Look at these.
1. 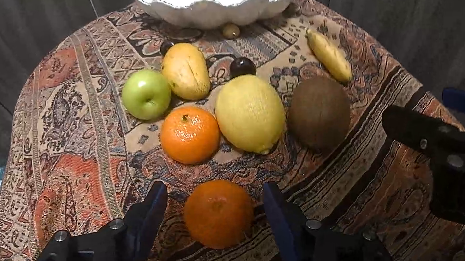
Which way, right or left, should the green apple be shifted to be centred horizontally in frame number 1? right
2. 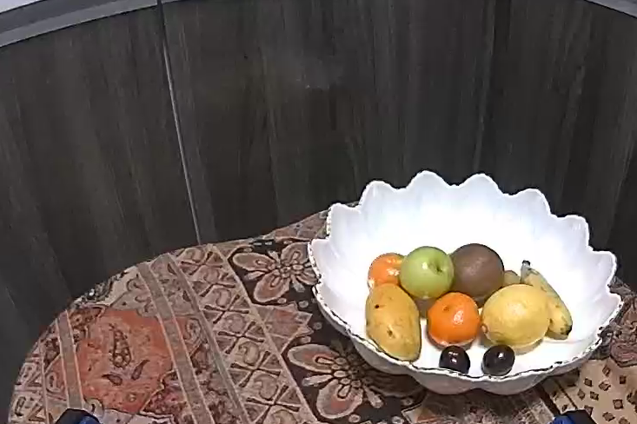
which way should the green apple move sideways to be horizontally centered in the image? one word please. left
